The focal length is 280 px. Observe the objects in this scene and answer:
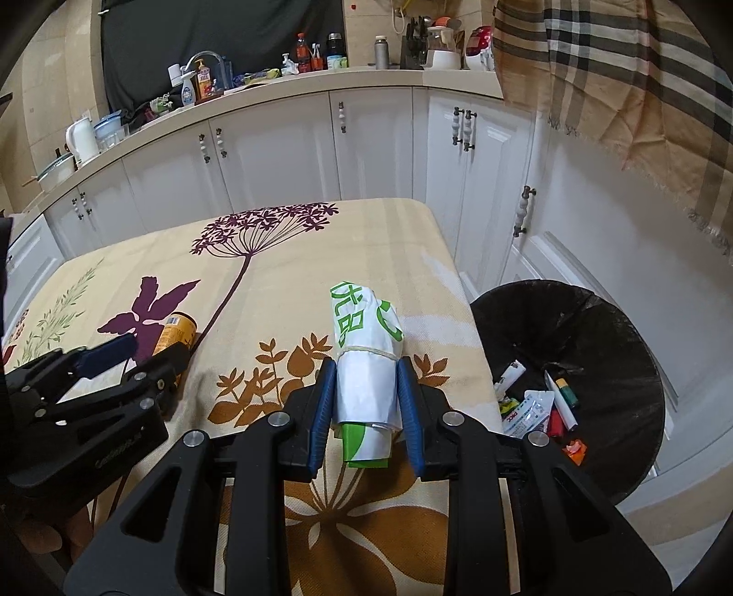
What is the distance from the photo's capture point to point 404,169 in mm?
1026

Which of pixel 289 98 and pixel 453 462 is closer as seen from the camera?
pixel 453 462

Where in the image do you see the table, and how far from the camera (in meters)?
[283,284], 0.213 meters

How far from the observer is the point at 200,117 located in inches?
27.77

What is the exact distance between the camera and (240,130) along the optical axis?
2.611ft

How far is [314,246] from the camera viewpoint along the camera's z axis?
24.7 centimetres

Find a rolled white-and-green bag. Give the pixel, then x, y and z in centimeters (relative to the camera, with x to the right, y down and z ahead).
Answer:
(365,367), at (-0.1, 2.9, 11.1)

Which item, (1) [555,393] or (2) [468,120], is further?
(2) [468,120]

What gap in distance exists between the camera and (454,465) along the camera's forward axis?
6.3 centimetres

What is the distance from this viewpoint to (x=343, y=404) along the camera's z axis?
0.338 ft

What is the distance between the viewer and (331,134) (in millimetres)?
883

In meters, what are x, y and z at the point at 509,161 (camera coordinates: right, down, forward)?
(0.315, -0.298, 0.521)

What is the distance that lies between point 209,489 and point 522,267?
65.4 cm

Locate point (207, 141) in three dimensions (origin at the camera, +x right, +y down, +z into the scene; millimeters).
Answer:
(-579, -554, 788)

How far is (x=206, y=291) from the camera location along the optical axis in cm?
21.6

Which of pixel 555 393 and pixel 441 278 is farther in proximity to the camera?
pixel 555 393

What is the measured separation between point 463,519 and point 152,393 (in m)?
0.14

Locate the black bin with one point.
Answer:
[596, 329]

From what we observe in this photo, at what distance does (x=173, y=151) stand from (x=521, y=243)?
3.834ft

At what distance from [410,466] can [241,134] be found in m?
1.06
